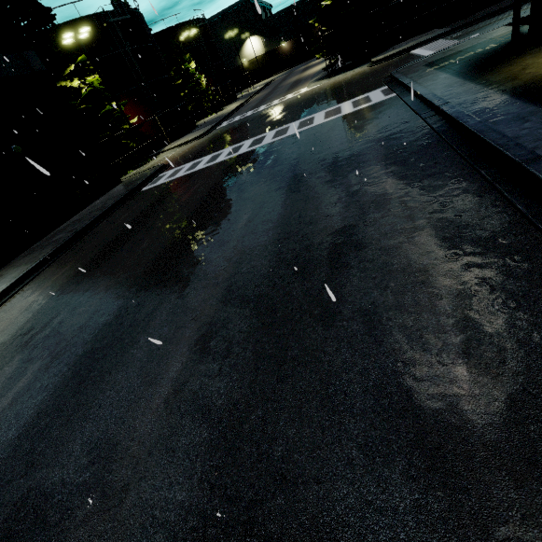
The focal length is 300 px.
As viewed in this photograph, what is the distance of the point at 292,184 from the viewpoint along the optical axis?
9.13m

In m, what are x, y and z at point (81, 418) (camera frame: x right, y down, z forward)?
(-2.88, 2.24, 4.50)

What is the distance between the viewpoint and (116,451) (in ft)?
12.5

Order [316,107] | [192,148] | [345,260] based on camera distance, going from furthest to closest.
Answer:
[192,148]
[316,107]
[345,260]

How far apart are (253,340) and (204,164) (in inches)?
583

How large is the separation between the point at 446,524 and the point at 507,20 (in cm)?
2509

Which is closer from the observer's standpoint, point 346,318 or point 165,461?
point 165,461

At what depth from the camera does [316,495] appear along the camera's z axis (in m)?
2.63

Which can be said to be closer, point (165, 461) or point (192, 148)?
point (165, 461)

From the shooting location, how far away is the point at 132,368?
4988mm

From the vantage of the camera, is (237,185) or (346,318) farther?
(237,185)

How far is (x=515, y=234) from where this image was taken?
4192 mm

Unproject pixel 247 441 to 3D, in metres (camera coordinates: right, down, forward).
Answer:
(-0.26, 1.87, 3.26)

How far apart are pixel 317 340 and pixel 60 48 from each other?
32.1 meters

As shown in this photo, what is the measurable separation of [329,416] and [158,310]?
431 centimetres

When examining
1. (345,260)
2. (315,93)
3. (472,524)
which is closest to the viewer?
(472,524)

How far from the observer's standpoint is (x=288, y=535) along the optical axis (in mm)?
2489

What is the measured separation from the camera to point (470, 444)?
2521 millimetres

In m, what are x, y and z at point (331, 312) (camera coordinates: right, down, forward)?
(0.88, 0.61, 4.31)

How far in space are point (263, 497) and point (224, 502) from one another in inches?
16.1

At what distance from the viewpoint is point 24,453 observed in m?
4.36

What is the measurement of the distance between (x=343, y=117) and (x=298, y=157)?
421 cm

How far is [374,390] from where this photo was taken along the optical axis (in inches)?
126
